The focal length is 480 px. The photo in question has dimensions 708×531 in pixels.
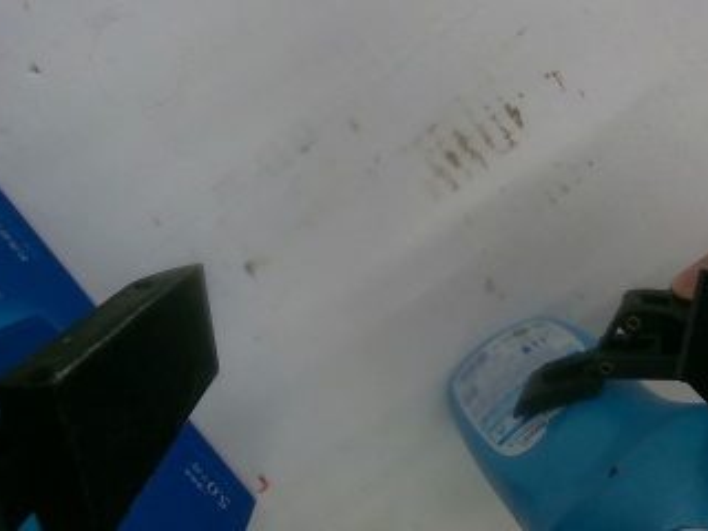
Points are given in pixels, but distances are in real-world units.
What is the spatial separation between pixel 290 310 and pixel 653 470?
0.20 meters

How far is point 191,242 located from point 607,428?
0.758 feet

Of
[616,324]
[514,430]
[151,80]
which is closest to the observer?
[616,324]

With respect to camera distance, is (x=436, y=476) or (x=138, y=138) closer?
(x=138, y=138)

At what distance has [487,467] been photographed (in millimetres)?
205

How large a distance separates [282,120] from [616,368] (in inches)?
8.36

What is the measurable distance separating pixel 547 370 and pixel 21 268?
25.5 centimetres

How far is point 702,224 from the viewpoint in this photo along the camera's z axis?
0.28 m

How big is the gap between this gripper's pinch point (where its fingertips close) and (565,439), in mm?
104

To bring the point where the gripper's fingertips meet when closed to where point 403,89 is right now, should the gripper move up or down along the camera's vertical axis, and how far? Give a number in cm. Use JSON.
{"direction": "up", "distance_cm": 10.9}

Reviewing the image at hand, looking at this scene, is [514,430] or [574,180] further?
[574,180]

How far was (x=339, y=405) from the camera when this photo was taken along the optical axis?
0.30m

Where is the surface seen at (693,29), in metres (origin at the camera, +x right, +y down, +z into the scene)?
(0.207, -0.144, 0.273)

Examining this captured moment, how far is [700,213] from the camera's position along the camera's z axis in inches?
11.21

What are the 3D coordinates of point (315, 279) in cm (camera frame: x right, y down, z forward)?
(-2.2, 0.9, 28.8)

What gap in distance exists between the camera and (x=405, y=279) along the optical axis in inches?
11.35

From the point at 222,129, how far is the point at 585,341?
22.7 centimetres

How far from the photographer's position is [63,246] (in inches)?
11.19

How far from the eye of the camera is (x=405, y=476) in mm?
304

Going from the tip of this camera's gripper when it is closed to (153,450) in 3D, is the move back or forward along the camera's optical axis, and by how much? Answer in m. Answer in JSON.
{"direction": "back", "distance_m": 0.035}

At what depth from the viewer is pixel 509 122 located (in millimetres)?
278

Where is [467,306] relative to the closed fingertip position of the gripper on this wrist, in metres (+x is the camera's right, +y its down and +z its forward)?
(0.050, 0.018, 0.178)

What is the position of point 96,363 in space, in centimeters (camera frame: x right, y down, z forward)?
(-3.3, 1.3, 6.5)

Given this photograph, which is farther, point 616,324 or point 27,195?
point 27,195

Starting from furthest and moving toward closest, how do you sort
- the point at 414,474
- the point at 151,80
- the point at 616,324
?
1. the point at 414,474
2. the point at 151,80
3. the point at 616,324

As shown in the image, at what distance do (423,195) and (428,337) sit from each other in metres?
0.09

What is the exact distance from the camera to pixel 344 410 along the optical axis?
0.30m
